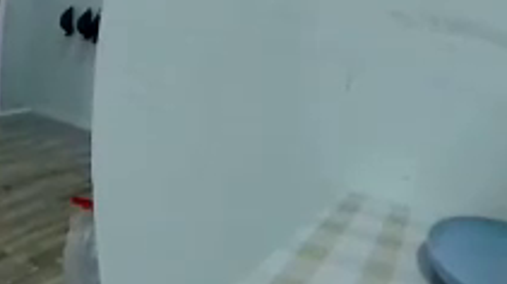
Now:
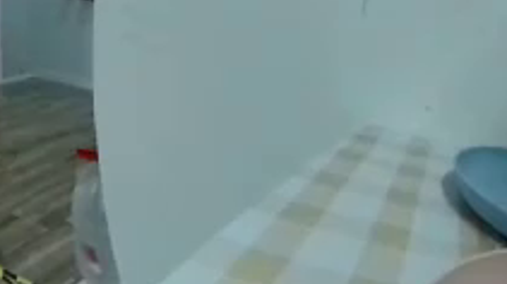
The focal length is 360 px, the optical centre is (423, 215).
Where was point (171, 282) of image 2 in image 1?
out of view
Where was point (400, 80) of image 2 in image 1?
[380, 152]
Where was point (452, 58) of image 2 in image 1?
[429, 133]
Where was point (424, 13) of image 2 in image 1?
[403, 90]
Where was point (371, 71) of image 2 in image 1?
[354, 142]
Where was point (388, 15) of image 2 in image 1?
[370, 92]
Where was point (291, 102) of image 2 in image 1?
[280, 168]
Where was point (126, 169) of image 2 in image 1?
[119, 221]
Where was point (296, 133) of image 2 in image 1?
[284, 197]
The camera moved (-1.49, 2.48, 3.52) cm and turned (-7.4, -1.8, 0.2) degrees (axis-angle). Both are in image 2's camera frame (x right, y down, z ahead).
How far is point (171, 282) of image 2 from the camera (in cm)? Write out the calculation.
Same point in image 1: out of view, so can't triangulate
Estimated depth ~ 17.2 cm
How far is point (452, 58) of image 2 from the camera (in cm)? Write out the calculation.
Same point in image 1: (429, 133)
Lens distortion: too large to triangulate
Estimated depth ~ 46.7 cm
